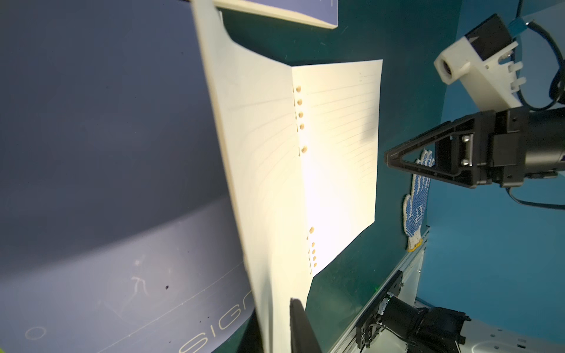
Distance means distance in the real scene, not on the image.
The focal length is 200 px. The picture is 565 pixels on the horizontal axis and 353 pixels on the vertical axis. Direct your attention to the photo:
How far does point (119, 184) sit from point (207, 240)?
63 millimetres

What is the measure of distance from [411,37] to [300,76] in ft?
0.746

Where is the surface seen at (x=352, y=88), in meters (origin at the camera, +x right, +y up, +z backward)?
(0.079, 0.100, -0.213)

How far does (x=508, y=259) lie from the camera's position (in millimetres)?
493

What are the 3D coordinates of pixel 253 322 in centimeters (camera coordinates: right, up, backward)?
(-1.0, -4.8, -7.6)

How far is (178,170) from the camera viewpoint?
0.397 feet

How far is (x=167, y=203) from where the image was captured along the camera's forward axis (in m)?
0.121

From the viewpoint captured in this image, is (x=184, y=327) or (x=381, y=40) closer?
(x=184, y=327)

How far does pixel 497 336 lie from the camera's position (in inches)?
12.50

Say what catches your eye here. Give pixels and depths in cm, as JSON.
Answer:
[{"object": "blue-dotted white glove", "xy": [415, 199], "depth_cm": 43.7}]

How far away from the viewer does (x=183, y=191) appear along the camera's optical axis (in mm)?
125

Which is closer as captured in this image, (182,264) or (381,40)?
(182,264)

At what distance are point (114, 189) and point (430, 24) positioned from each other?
0.450m

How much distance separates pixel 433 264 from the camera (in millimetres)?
627

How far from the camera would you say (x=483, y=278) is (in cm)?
54.3

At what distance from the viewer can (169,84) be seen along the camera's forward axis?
10.9cm

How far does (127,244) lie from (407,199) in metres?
0.450

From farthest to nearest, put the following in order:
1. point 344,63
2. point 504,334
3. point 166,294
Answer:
point 504,334 → point 344,63 → point 166,294
